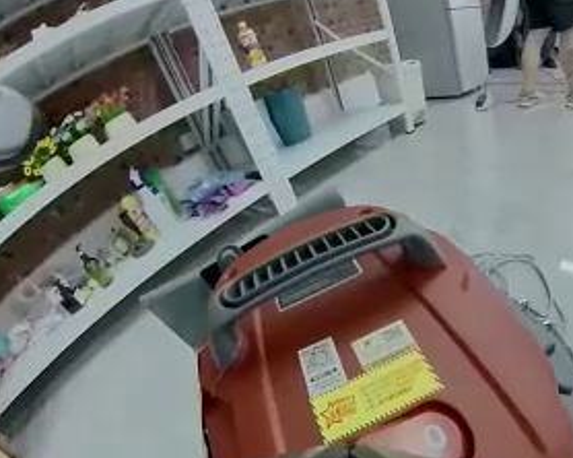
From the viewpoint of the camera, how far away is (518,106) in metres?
1.508

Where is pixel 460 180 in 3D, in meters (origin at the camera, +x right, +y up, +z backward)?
(0.590, 0.192, -0.994)

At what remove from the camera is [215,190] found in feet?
3.911

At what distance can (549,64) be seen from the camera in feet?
7.429

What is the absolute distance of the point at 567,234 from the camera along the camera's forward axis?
58.4cm

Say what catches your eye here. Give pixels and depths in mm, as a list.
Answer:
- round red switch [431, 442]: 89 mm
- yellow label [374, 384]: 115 mm

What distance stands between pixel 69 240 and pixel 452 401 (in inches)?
64.82

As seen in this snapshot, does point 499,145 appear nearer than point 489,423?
No

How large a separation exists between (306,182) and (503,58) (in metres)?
2.867

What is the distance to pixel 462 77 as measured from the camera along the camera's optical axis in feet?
6.252

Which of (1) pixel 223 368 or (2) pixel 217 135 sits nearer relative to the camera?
(1) pixel 223 368

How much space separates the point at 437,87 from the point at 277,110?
134.4 cm

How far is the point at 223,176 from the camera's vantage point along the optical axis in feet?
4.062

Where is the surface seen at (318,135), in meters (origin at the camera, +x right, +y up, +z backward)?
(0.146, 0.462, -1.555)

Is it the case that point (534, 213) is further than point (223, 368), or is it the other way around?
point (534, 213)

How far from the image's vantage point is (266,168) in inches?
47.58

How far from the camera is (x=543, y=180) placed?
81.3 cm

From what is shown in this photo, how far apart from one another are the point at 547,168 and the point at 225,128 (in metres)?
1.381
